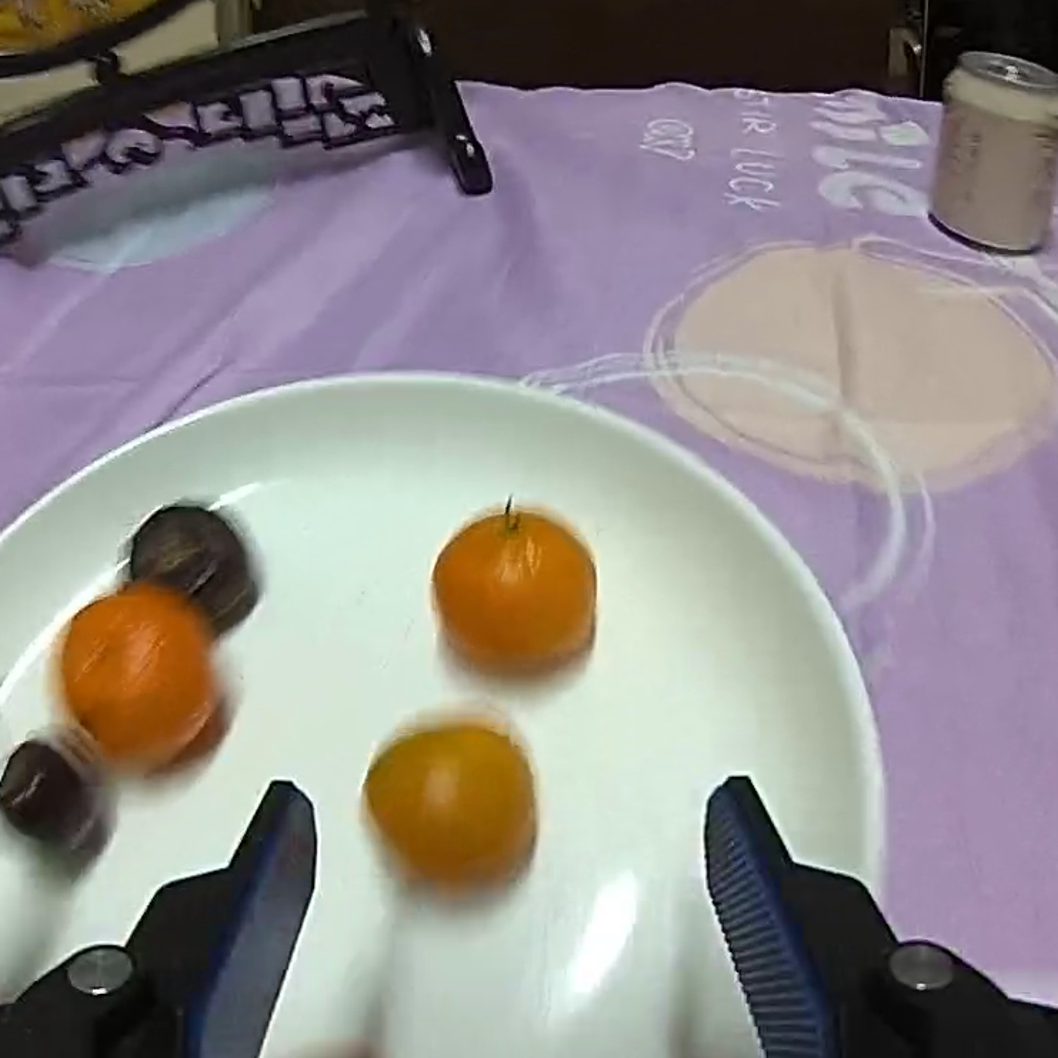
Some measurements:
Query: To shift a zoomed-in viewing window from the can at 1008,117 over to the smooth yellow-orange round fruit at 453,794, would the window move right or left?
[A] right
[B] left
Result: B
Query: With pixel x increasing to the right, is the can at 1008,117's x-coordinate minus the image centre's x negative or positive?
[A] negative
[B] positive
Result: B
Query: For a loop over y counting down from height-1 in top-left-origin pixel coordinates, which is reached first, the can at 1008,117 or the smooth yellow-orange round fruit at 453,794?
[A] the smooth yellow-orange round fruit
[B] the can
Result: A
Query: Going from the top of the image toward the bottom, which do you get to later: the can at 1008,117 or the smooth yellow-orange round fruit at 453,794?
[A] the smooth yellow-orange round fruit
[B] the can
Result: A
